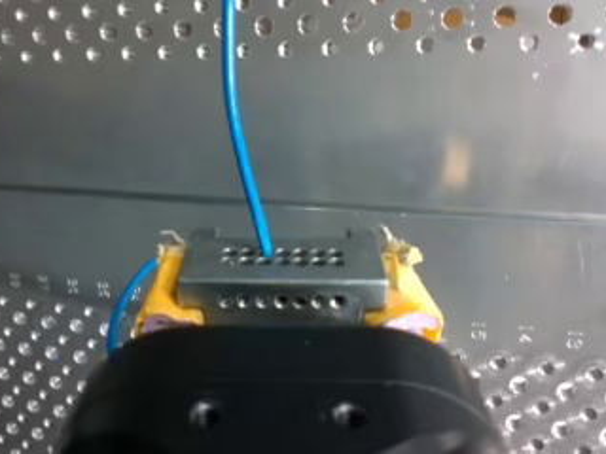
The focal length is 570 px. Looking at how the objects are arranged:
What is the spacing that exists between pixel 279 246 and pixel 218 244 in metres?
0.01

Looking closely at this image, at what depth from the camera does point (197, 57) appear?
26.6cm

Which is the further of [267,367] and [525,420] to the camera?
[525,420]

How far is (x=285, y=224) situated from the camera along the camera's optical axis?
277mm

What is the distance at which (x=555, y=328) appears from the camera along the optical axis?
0.26m

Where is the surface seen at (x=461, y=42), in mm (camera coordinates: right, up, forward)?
(64, 75, 236)

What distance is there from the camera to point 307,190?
0.882 feet

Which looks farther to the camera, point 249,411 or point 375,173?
point 375,173

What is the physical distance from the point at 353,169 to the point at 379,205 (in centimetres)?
2.1

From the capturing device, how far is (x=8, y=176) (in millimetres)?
312

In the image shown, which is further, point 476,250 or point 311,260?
point 476,250

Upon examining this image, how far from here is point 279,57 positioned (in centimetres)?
25.6

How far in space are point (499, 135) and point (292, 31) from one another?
0.10 metres

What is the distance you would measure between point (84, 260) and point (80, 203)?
33 millimetres

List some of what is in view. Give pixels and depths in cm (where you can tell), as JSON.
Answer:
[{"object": "connector", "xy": [279, 279], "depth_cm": 11.5}, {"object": "blue cable", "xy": [235, 123]}]

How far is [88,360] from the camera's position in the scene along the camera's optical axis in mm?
331

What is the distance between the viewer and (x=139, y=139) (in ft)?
0.93

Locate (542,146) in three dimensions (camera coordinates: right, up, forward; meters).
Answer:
(0.098, 0.033, 0.238)
